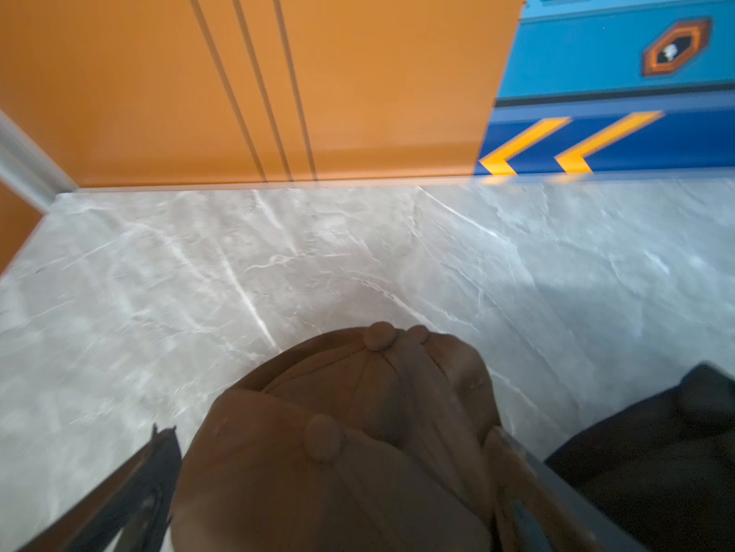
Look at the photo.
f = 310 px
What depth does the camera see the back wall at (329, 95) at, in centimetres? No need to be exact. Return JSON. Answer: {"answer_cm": 32}
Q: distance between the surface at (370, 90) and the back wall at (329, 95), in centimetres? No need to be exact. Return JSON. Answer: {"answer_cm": 4}
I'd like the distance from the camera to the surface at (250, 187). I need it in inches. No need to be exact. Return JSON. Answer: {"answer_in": 15}
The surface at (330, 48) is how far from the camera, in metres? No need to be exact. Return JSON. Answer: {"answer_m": 0.28}
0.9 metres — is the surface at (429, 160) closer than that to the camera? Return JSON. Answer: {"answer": true}
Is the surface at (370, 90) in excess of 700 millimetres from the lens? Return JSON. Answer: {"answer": false}
